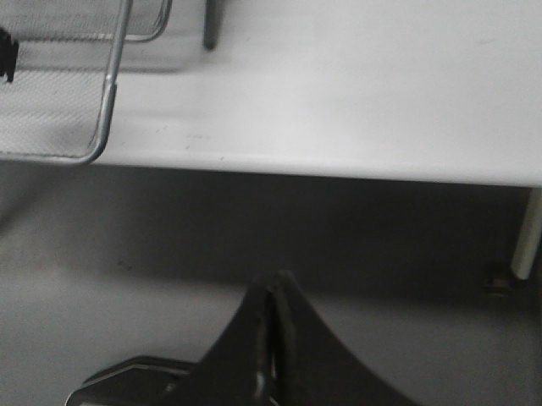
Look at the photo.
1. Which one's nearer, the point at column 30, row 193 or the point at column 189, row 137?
The point at column 189, row 137.
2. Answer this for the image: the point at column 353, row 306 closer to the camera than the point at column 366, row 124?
No.
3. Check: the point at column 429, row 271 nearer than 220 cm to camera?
Yes.
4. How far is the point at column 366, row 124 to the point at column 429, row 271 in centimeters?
79.4 cm.
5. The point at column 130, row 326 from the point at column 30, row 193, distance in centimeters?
50.7 cm.
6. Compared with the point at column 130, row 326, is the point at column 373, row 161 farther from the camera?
No.
